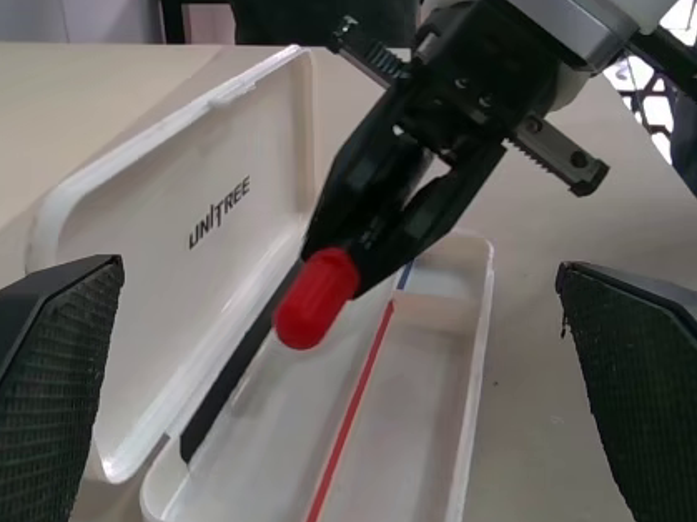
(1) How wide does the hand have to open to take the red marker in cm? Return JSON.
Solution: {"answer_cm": 1.7}
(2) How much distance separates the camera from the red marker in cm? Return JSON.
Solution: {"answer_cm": 21.0}
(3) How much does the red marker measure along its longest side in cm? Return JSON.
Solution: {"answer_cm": 3.6}
